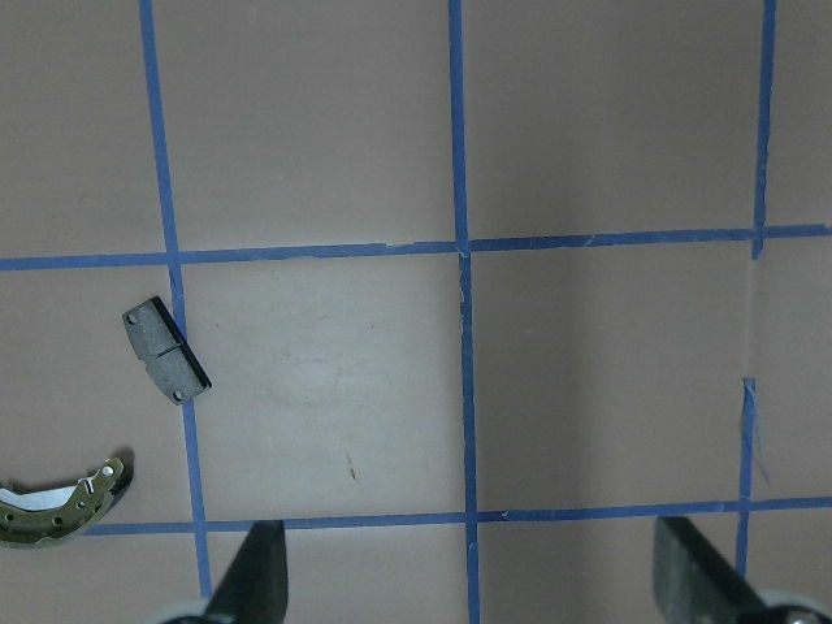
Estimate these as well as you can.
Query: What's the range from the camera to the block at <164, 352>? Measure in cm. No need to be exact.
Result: ~50 centimetres.
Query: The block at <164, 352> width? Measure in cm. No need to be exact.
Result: ~4 centimetres.
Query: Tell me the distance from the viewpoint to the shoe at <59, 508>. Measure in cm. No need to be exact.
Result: ~51 centimetres.
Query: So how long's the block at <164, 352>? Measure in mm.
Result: ~89 millimetres.
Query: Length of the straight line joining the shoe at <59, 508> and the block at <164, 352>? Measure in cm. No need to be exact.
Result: ~16 centimetres.
